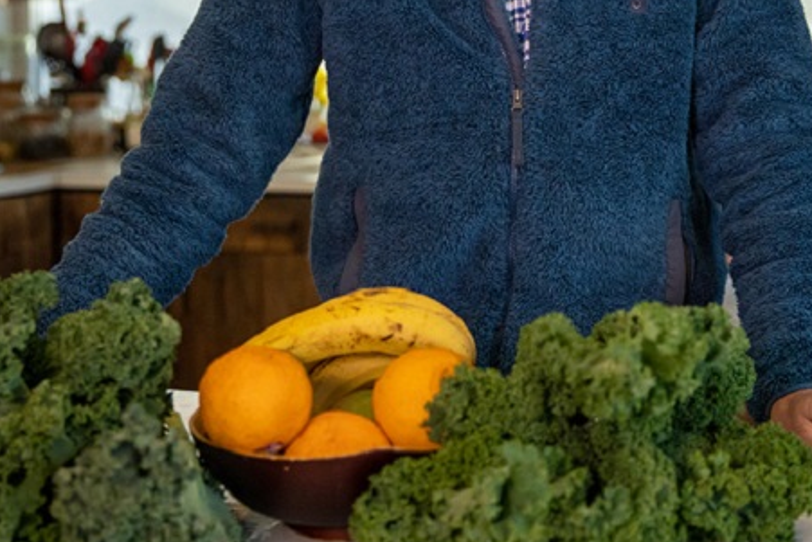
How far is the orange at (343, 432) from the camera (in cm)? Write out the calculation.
Endpoints: (284, 453), (388, 440)
Physical size ≈ 7.5 cm
Size in the image = √((388 − 284)² + (453 − 440)²) = 105 px
Focal length ≈ 1870 px
Depth = focal length × physical size / size in the image = 1870 × 7.5 / 105 = 133.6 cm
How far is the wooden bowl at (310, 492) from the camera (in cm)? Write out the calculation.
Endpoints: (195, 438), (427, 454)
Physical size ≈ 16.6 cm
Size in the image = √((427 − 195)² + (454 − 438)²) = 233 px
Depth = focal length × physical size / size in the image = 1870 × 16.6 / 233 = 133.2 cm
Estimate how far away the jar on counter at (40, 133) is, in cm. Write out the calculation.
Endpoints: (43, 107), (43, 160)
Physical size ≈ 15.2 cm
Size in the image = 160 − 107 = 53 px
Depth = focal length × physical size / size in the image = 1870 × 15.2 / 53 = 536.3 cm
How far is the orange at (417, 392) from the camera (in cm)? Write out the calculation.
Endpoints: (430, 346), (394, 448)
Physical size ≈ 7.7 cm
Size in the image = √((430 − 394)² + (448 − 346)²) = 108 px
Depth = focal length × physical size / size in the image = 1870 × 7.7 / 108 = 133.3 cm
